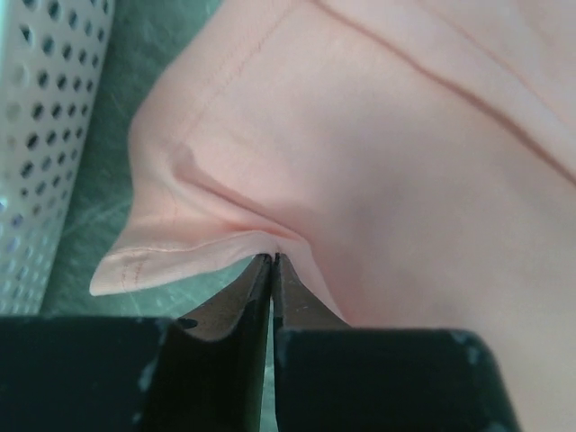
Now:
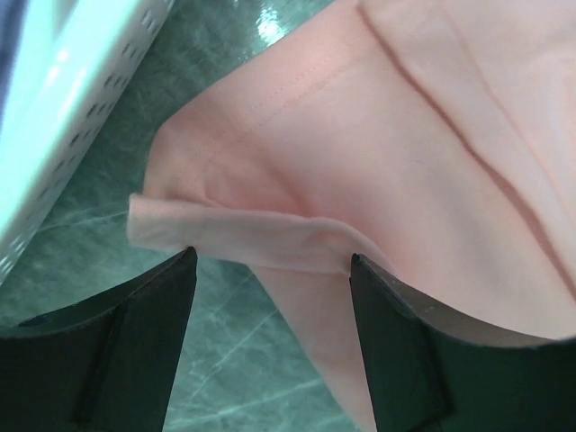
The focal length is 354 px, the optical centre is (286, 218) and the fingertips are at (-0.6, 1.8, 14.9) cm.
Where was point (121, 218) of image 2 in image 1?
[125, 208]
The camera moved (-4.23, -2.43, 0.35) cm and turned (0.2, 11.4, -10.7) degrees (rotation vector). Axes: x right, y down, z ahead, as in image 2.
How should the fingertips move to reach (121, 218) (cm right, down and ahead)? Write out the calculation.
Match in image 1: (125, 208)
Lens distortion: small
With the camera's turn undone = (125, 208) rotated by (-0.2, -11.4, 10.7) degrees = (36, 168)
Shift in x = 36 − 121 = -85 px
Pixels from centre = 36 − 286 = -250 px
Depth = (focal length × move right − pixels from centre × move ahead) / shift = (354 × (-4.23) − (-250) × 0.35) / (-85) = (-1497.42 − (-87.5)) / (-85) = -1409.92 / (-85) = 16.6 cm
Right of the camera = (x − centre x) × depth / focal length = (121 − 286) × 16.6 / 354 = -7.7 cm
Down from the camera = (y − centre y) × depth / focal length = (218 − 218) × 16.6 / 354 = 0.0 cm
From the fingertips = (right, down, depth) − fingertips = (-7.7, 0.0, 16.6) − (-0.6, 1.8, 14.9) = (-7.1, -1.8, 1.7) cm
Between the fingers? no
